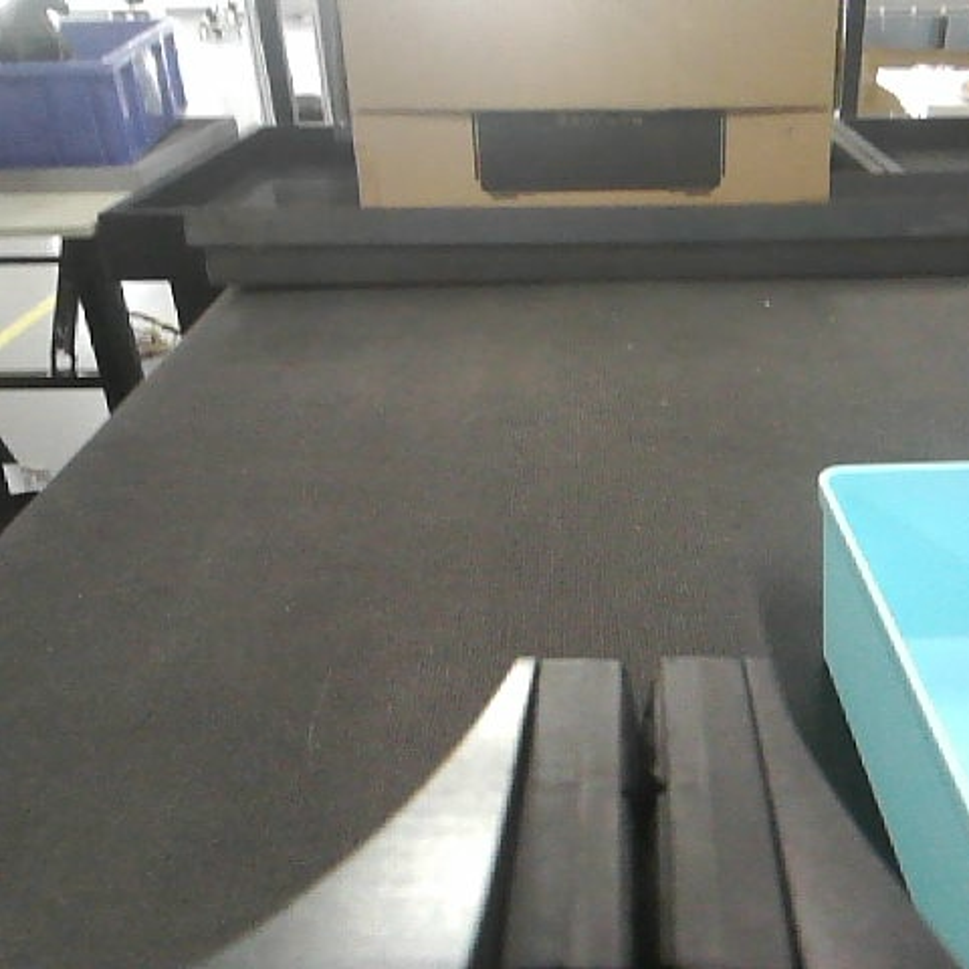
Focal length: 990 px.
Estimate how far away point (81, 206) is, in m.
1.35
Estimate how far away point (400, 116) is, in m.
0.92
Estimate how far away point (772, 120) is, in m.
0.96
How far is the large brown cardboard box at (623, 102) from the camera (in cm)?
93.4
